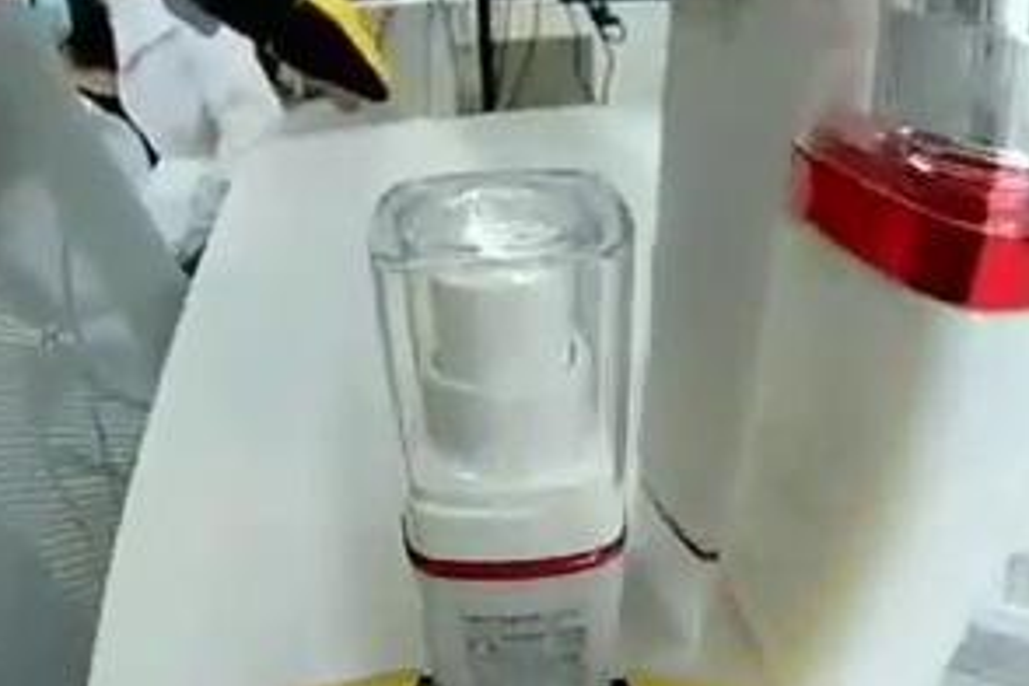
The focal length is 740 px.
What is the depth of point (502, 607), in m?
0.091
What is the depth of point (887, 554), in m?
0.081
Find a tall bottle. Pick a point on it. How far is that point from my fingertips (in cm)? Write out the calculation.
Where the fingertips would meet: at (590, 635), depth ≈ 12.8 cm
Tall bottle: at (502, 267), depth ≈ 7.5 cm
Ahead = object depth − fingertip depth = 7.5 − 12.8 = -5.3 cm
Right of the fingertips ≈ -1.4 cm
Down from the fingertips ≈ -6.2 cm
Distance = √(ahead² + right² + down²) = √((-5.3)² + (-1.4)² + (-6.2)²) = 8.3 cm
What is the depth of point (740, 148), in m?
0.118
